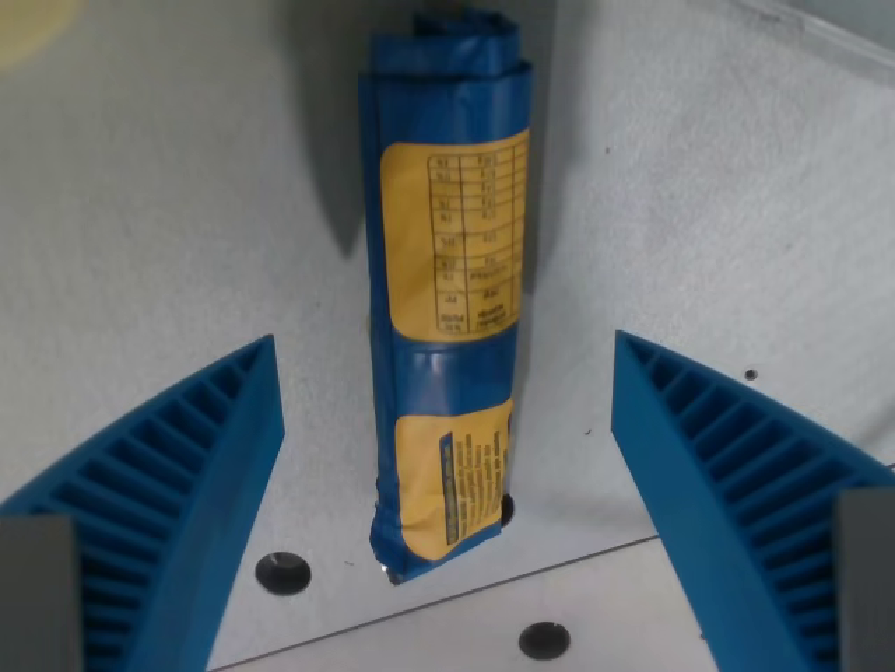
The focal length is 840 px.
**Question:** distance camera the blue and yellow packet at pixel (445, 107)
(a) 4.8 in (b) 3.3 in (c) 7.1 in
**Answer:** (c) 7.1 in

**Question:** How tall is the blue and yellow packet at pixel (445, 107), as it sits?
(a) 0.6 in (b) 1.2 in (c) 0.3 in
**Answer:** (b) 1.2 in

